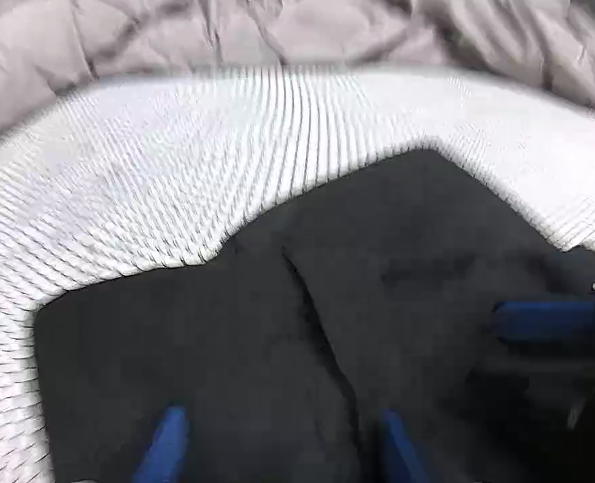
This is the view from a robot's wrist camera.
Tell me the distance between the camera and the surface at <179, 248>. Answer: 0.267 m.
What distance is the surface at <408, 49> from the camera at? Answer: 0.637 m.
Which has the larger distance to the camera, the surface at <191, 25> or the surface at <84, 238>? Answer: The surface at <191, 25>.
